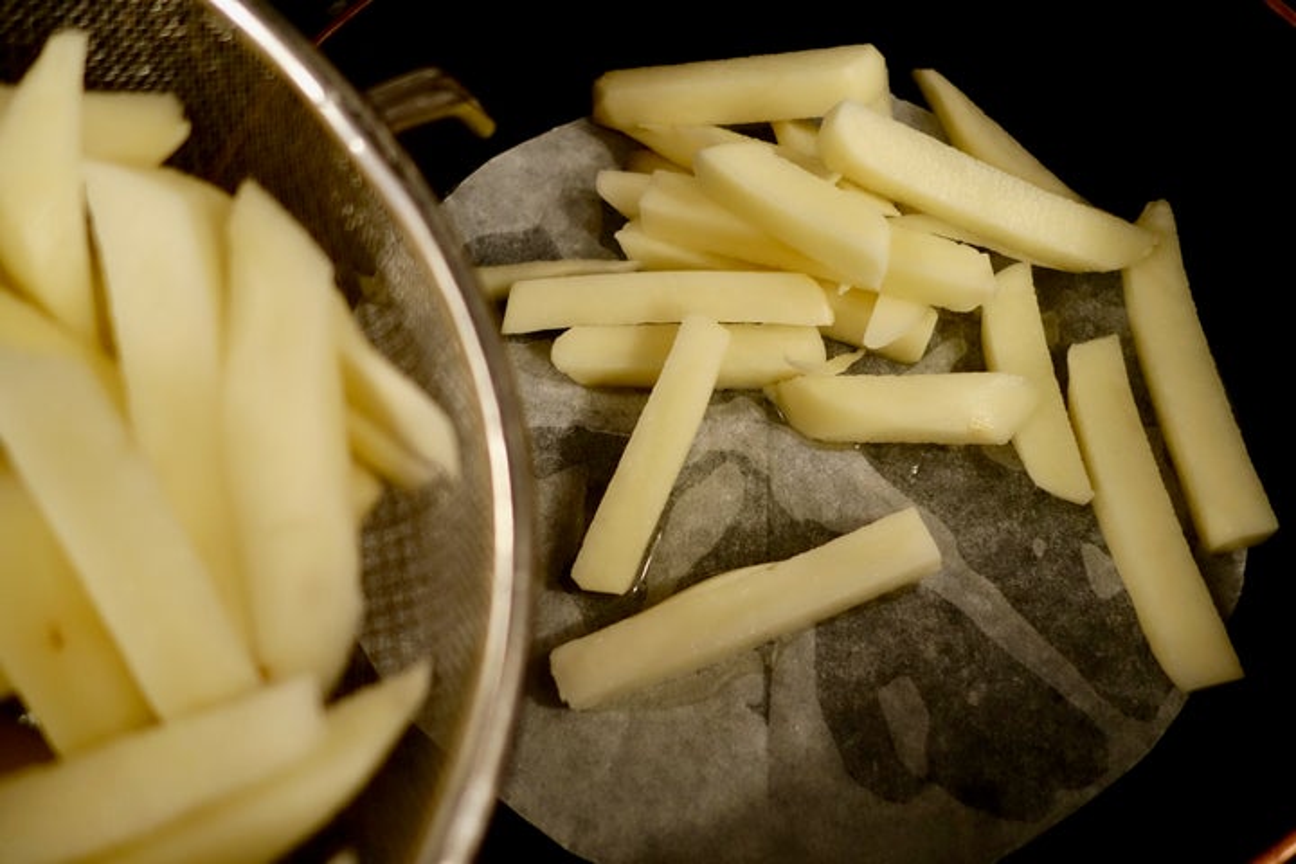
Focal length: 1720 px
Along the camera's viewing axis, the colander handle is 32 centimetres out.
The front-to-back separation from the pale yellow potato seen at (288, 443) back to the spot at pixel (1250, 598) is 11 centimetres.
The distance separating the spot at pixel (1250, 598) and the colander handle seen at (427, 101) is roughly 22 centimetres.
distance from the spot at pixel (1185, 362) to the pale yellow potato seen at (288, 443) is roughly 22 centimetres
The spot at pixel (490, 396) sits 29 centimetres from the camera.
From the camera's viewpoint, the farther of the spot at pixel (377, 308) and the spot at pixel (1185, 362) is the spot at pixel (1185, 362).
